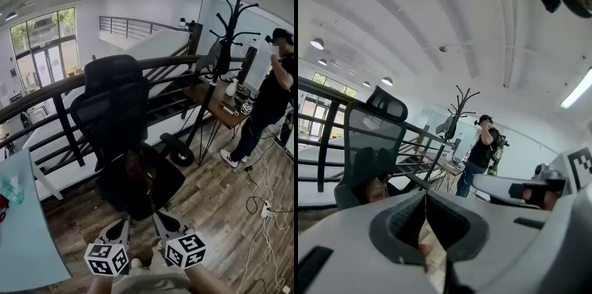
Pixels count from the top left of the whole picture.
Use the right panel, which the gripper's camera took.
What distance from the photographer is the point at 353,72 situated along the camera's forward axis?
2.75 metres

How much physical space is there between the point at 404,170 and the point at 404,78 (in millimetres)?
4291

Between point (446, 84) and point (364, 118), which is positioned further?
point (446, 84)

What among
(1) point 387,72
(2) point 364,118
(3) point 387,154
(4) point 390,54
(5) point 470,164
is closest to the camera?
(2) point 364,118

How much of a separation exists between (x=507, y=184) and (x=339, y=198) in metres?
0.48

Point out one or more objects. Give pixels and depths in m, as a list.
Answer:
- chair [371,137]: 0.504 m
- bag [371,187]: 0.496 m

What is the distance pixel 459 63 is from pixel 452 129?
9.447 feet

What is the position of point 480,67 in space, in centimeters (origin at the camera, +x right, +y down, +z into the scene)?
(118.6, -236.6, 246.8)

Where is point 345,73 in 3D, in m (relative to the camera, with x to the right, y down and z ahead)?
(-4.735, -3.736, 2.534)

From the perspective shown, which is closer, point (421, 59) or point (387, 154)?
point (387, 154)

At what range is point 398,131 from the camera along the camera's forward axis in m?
0.73

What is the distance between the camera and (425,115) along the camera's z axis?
3.99 meters

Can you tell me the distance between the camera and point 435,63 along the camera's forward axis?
2876 mm

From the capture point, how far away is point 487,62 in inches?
85.60

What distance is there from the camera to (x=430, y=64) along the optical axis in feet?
9.87

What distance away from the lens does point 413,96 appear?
3.92m

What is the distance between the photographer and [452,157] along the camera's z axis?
1.61m

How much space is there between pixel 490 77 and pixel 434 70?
2.16 m
